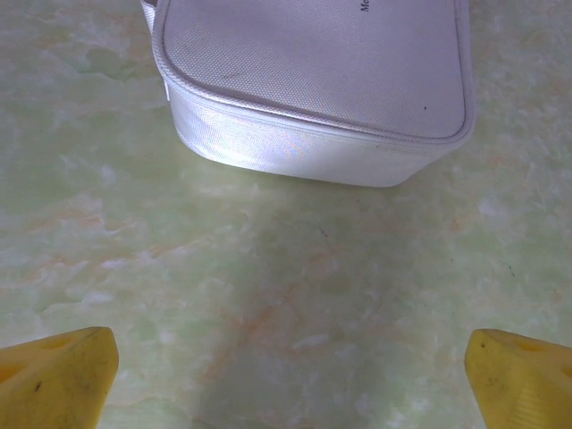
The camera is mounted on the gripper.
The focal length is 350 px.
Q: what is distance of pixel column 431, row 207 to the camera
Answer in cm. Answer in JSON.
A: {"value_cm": 33.0}
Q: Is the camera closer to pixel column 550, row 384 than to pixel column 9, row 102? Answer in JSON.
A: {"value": true}
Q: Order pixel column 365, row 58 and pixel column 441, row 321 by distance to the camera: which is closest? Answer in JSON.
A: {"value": "pixel column 365, row 58"}
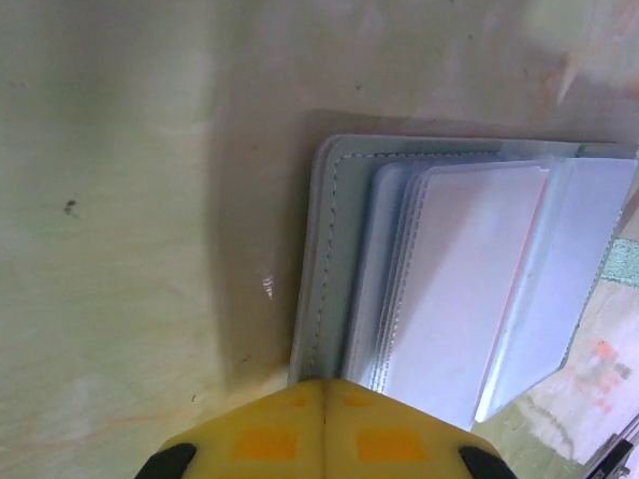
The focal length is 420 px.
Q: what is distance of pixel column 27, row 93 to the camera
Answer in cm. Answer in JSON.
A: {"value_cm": 4.9}
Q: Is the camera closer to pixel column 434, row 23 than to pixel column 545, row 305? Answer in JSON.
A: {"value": true}
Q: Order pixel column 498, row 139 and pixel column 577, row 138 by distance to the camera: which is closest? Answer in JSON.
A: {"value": "pixel column 498, row 139"}
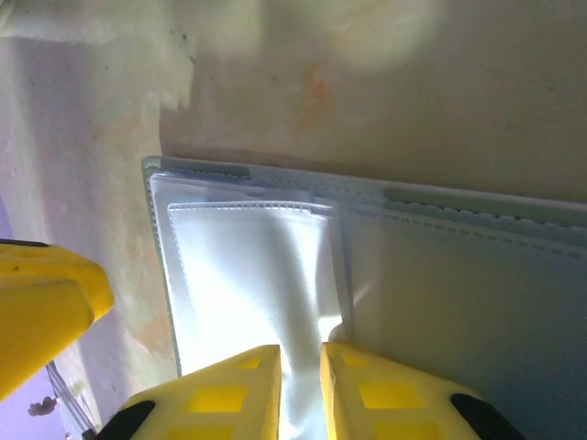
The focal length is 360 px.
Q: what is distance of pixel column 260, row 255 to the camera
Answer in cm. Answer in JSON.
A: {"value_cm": 9.9}
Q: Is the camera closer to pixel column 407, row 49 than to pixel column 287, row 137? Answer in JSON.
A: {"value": true}
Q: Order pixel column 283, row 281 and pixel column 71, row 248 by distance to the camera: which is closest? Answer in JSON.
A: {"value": "pixel column 283, row 281"}
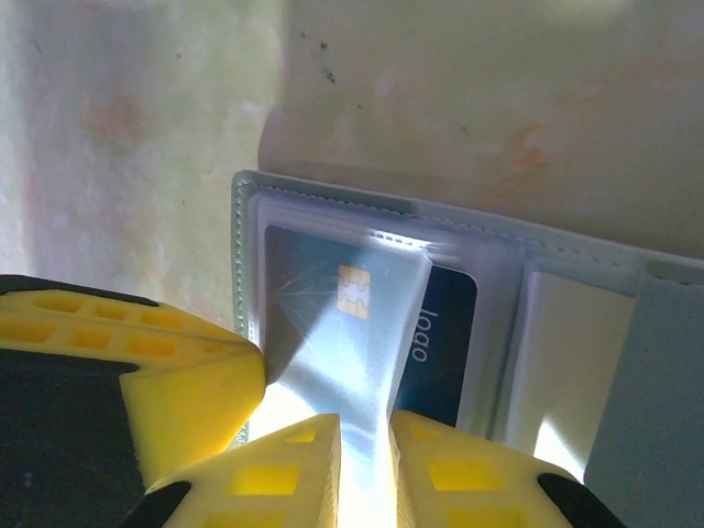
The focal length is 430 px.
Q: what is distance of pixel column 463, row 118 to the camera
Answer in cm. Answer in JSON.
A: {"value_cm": 8.3}
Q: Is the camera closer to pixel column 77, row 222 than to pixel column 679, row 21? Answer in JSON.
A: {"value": false}
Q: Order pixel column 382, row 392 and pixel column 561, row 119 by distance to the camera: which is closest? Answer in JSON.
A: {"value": "pixel column 561, row 119"}
